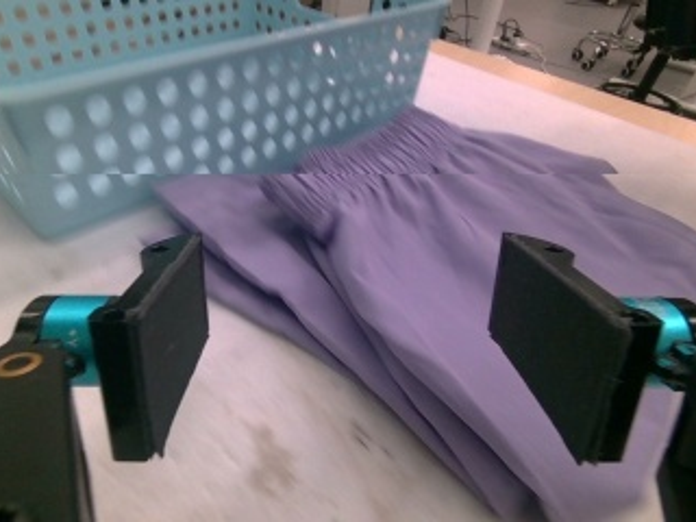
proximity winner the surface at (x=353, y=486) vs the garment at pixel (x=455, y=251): surface at (x=353, y=486)
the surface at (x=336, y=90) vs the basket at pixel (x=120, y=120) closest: basket at pixel (x=120, y=120)
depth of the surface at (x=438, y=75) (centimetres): 44.8
